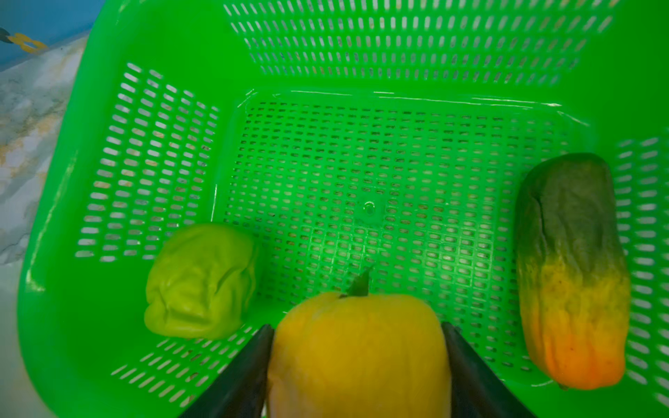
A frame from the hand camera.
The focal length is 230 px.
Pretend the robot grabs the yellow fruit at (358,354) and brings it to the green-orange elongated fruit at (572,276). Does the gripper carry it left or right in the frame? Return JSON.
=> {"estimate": "right"}
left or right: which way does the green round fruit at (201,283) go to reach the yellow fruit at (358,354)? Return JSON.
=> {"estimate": "right"}
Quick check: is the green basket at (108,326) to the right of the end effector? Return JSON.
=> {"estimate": false}
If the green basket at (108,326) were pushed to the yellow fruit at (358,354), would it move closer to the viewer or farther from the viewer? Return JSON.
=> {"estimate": "closer"}
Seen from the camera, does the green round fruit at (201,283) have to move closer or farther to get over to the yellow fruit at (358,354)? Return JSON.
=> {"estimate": "closer"}
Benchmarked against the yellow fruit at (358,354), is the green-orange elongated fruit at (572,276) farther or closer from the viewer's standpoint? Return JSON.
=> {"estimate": "farther"}
